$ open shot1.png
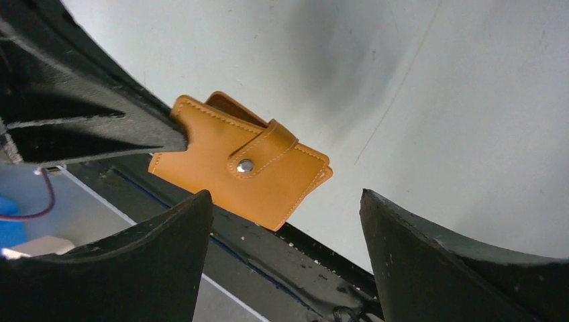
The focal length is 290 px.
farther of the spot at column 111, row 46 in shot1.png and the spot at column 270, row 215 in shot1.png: the spot at column 111, row 46 in shot1.png
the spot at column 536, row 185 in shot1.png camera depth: 0.209 metres
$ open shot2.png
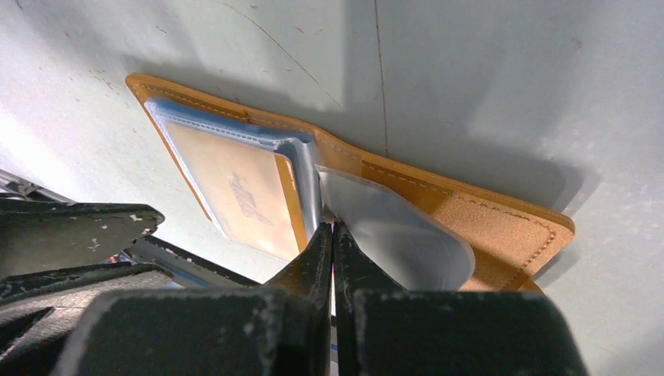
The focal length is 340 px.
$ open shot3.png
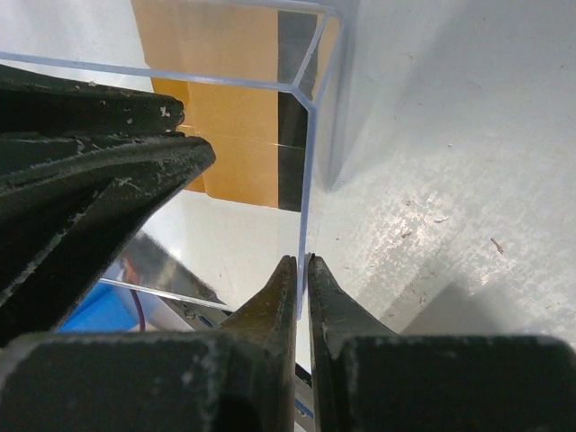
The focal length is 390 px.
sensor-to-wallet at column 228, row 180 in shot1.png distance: 0.189 metres
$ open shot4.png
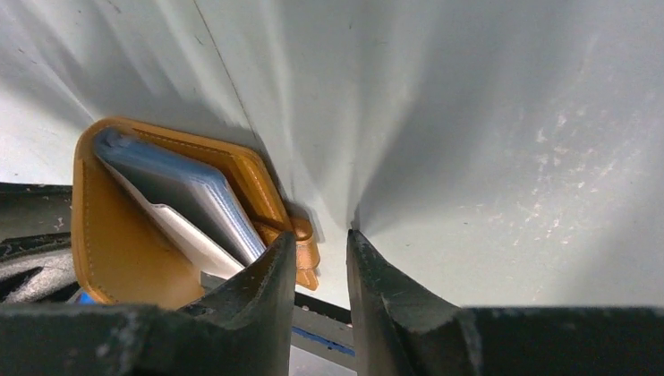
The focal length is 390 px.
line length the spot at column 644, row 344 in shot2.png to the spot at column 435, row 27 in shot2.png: 0.134 metres
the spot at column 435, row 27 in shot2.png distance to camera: 0.070 metres
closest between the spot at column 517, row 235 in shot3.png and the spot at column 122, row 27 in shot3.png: the spot at column 517, row 235 in shot3.png
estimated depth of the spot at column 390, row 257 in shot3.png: 0.182 metres
